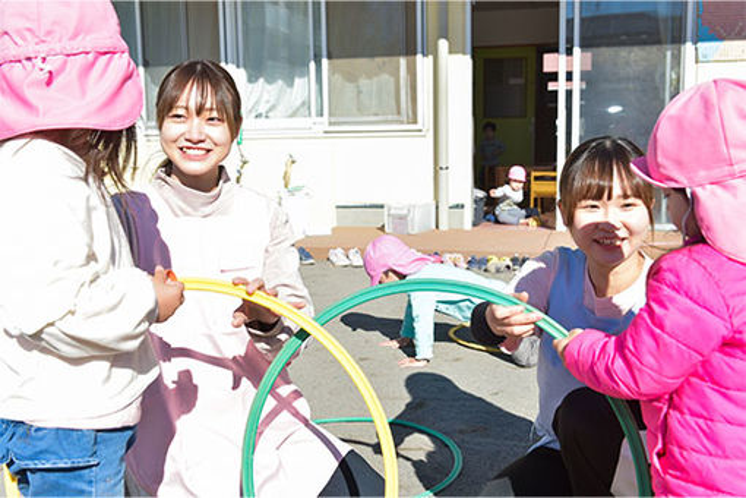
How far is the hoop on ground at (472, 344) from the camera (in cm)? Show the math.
Edge pixels: (447, 331), (501, 352)
Actual size ≈ 38.2 cm
Apparent size = √((501 − 447)² + (352 − 331)²) = 58 px
Focal length ≈ 790 px
Depth = focal length × actual size / apparent size = 790 × 38.2 / 58 = 520.3 cm
